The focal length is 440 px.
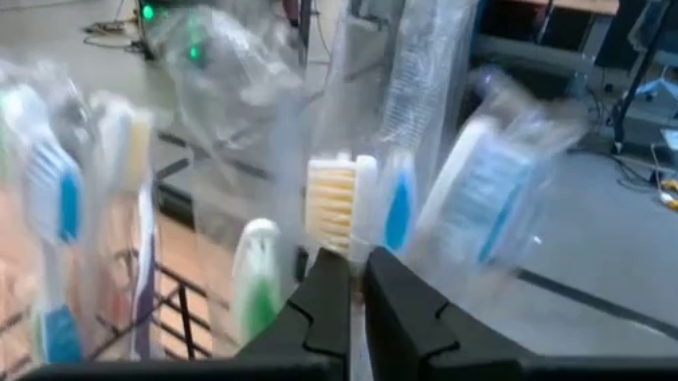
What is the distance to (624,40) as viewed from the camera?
11.205ft

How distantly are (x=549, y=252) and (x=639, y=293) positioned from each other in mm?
326

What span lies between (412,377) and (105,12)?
5250 mm

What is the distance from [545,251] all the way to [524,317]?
0.436 m

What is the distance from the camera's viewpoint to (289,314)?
0.069 m

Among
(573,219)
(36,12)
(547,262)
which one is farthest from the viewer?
(36,12)

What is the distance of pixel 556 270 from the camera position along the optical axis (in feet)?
5.679

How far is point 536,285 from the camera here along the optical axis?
1.642m

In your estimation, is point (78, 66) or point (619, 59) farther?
point (619, 59)

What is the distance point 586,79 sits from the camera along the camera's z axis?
8.375ft

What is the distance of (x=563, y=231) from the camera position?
6.435 feet

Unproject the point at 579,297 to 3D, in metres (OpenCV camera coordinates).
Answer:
(0.869, 0.387, 1.611)

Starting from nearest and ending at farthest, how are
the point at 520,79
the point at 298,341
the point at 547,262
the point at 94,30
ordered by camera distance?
the point at 298,341 → the point at 547,262 → the point at 520,79 → the point at 94,30

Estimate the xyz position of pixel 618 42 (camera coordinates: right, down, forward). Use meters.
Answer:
(2.150, -1.144, 3.447)

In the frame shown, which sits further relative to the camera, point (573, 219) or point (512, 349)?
point (573, 219)

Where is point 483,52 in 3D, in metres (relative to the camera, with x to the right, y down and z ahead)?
(0.833, -0.794, 2.551)

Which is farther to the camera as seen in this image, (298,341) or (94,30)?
(94,30)

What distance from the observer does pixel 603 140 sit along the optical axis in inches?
109.39

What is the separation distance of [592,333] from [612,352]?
3.01 inches

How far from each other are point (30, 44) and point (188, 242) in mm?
3919

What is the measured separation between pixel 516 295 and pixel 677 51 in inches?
87.20

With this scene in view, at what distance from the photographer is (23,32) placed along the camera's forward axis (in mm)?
3551

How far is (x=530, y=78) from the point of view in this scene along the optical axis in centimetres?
243.2
